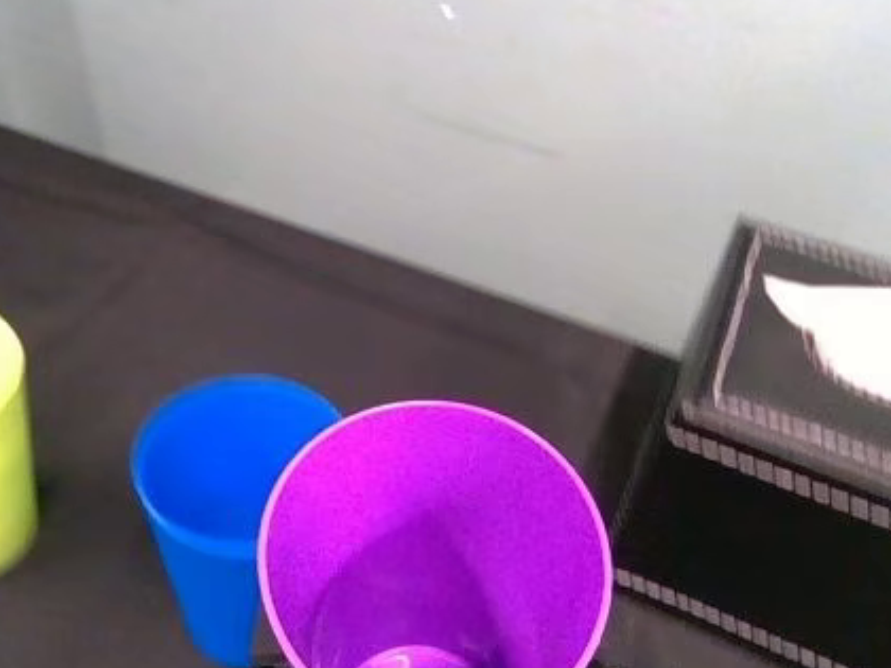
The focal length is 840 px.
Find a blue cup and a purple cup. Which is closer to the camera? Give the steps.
Blue cup: at (215, 446), depth ≈ 26.9 cm
Purple cup: at (435, 571), depth ≈ 18.4 cm
Depths: 18.4 < 26.9
Closer to the camera: purple cup
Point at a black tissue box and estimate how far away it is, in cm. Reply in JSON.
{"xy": [832, 503], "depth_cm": 24.2}
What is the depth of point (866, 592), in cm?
25.5
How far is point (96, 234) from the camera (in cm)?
45.2
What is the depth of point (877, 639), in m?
0.264
